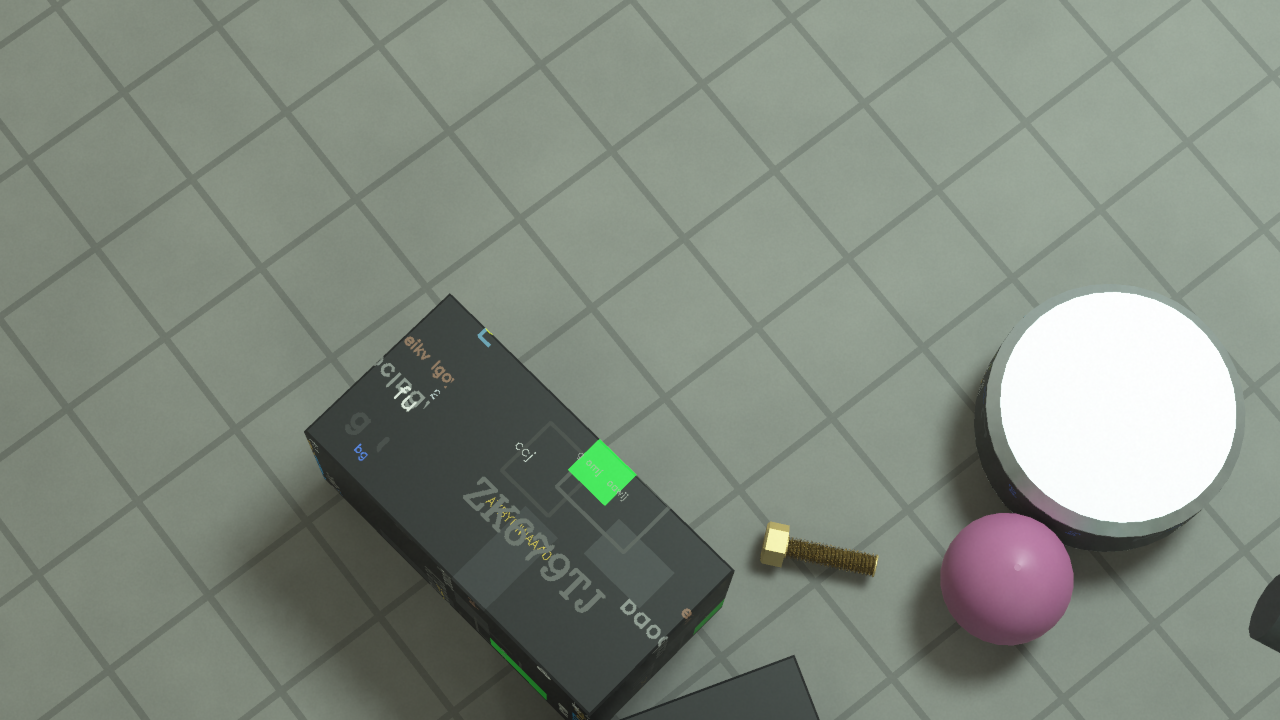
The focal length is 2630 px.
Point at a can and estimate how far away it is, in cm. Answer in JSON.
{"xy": [1109, 417], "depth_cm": 85.4}
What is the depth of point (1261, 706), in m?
0.867
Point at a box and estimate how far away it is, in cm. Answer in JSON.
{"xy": [519, 515], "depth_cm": 80.4}
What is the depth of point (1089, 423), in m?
0.853
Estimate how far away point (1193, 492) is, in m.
0.849
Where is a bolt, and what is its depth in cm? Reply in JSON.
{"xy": [830, 556], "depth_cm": 86.7}
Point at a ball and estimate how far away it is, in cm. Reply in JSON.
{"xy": [1006, 579], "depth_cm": 83.3}
